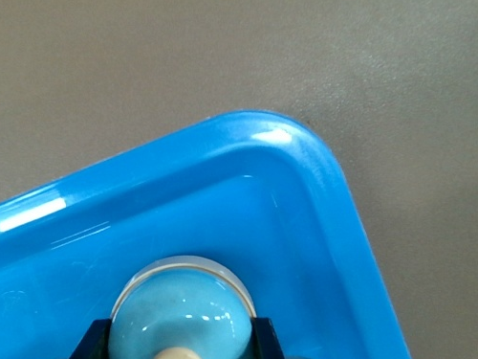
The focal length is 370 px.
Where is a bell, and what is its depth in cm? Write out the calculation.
Location: (184, 314)
Endpoints: (109, 336), (251, 342)
Size in the image = sqrt((251 - 109)^2 + (342 - 336)^2) = 142 px
Physical size: about 5.3 cm
Distance = focal length * physical size / size in the image = 370 * 5.3 / 142 = 13.8 cm
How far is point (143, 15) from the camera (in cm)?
17.0
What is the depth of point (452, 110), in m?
0.163
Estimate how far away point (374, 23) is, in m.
0.163
